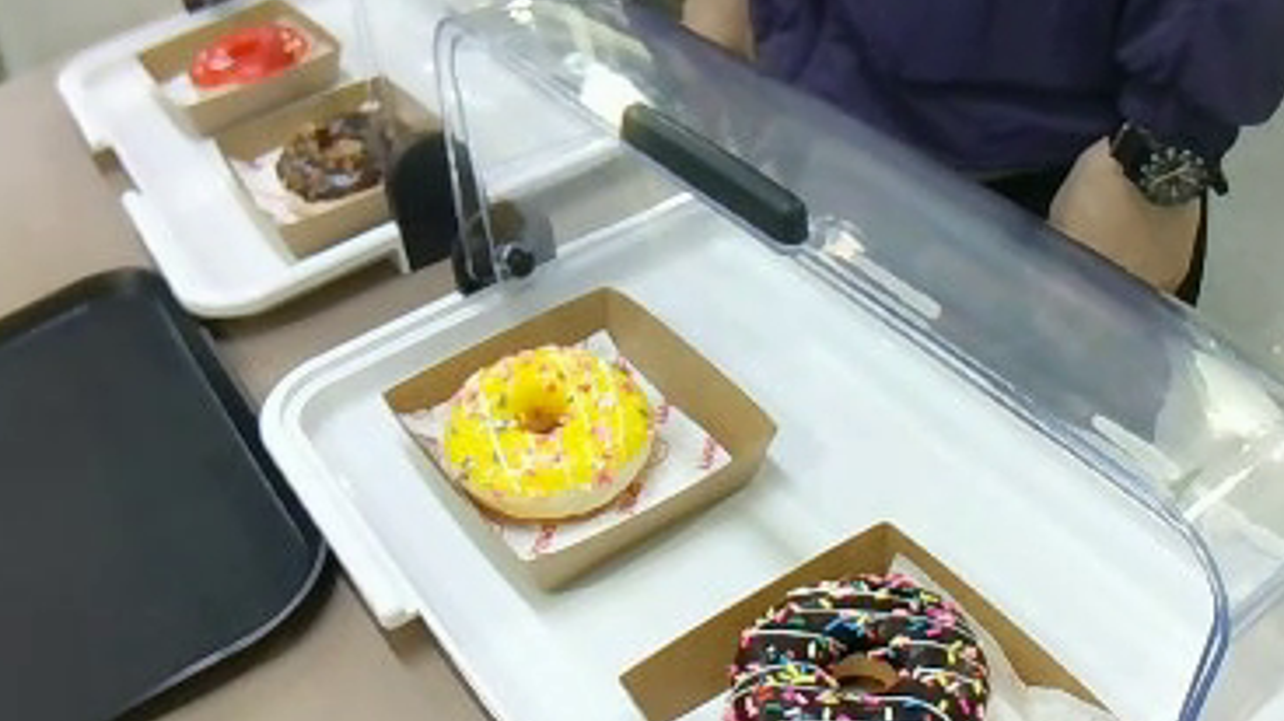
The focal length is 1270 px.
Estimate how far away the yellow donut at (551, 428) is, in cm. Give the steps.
Actual size ≈ 9.4 cm
Edges: (442, 434), (652, 434)
Apparent size = 652 - 442 = 210 px
Distance = focal length × actual size / apparent size = 1270 × 9.4 / 210 = 56.8 cm
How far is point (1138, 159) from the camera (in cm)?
71.0
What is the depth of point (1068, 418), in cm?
32.9
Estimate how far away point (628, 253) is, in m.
0.684
